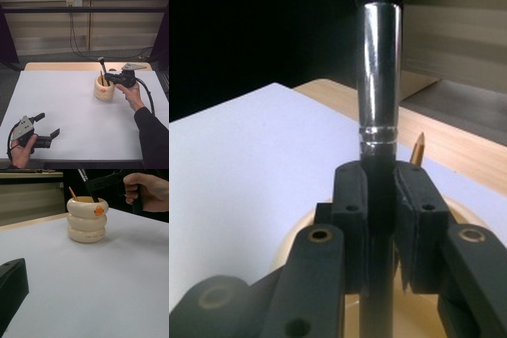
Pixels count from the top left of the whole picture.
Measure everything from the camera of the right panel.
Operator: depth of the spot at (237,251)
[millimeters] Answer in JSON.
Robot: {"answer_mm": 261}
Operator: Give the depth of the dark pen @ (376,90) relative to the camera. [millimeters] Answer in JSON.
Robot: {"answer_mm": 82}
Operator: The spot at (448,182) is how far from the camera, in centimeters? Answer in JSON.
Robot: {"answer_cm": 29.3}
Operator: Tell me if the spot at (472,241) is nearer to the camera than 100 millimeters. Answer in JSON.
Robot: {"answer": true}
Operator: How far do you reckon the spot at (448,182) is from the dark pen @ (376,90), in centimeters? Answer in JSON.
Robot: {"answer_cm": 23.4}
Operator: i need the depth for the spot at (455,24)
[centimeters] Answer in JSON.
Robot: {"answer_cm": 132.1}
